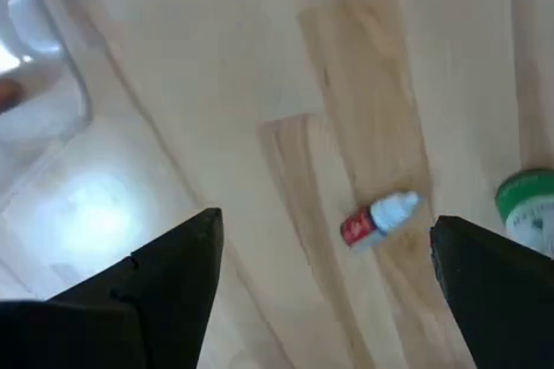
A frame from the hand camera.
Query: Measuring x from the photo's centre, increasing to the right, is the white cap at pixel [379, 219]'s horizontal error negative or positive? Answer in JSON.
Result: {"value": "positive"}
Query: Knock the white cap at pixel [379, 219] into the green-capped bottle at pixel [547, 216]: which way does the green-capped bottle at pixel [547, 216] go on camera, right or left? Answer in JSON.
Result: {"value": "right"}
